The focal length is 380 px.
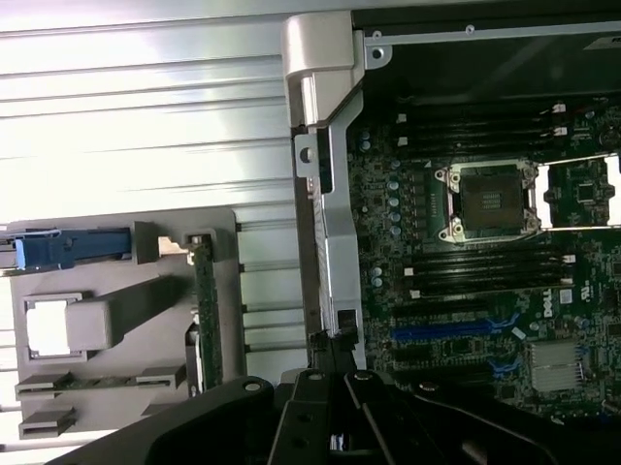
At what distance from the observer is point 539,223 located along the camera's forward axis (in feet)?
1.15

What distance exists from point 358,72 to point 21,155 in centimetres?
34.9

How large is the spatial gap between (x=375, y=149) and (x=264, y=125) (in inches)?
4.26

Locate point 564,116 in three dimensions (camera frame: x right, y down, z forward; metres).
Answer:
(0.226, -0.107, 0.335)

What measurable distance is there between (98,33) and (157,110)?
9.4cm

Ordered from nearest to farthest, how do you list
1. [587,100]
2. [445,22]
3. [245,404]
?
[245,404]
[445,22]
[587,100]

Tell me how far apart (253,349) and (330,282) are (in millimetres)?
203

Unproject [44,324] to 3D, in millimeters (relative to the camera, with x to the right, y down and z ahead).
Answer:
(-245, 80, 350)

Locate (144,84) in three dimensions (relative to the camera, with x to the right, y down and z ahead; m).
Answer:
(-0.159, -0.147, 0.365)

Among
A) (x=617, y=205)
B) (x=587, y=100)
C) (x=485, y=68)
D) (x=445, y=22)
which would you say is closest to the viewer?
(x=445, y=22)

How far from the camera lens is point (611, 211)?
0.31 m

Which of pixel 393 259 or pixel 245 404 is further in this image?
pixel 393 259

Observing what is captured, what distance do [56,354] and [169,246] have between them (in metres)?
0.14

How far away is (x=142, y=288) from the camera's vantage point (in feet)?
0.96

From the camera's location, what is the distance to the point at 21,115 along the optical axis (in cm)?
36.8

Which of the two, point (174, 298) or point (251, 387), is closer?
point (251, 387)

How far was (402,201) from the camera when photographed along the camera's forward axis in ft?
1.16

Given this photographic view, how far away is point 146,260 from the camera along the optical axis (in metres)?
0.34

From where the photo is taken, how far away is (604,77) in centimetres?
31.1

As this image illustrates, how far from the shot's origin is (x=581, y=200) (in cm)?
35.5

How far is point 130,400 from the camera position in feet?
1.21

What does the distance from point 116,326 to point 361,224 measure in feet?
0.70

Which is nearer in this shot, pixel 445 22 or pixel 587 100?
pixel 445 22
